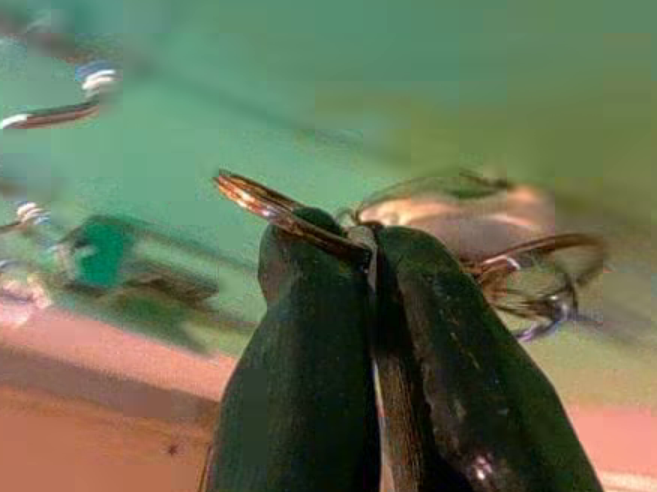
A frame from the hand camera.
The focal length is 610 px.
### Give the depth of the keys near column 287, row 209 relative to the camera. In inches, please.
4.0

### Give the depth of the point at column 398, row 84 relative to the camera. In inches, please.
3.3

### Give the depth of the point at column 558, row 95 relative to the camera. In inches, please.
3.1

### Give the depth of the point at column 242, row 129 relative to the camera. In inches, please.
4.1

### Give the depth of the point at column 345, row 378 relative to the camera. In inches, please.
2.5

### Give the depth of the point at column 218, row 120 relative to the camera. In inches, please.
4.0

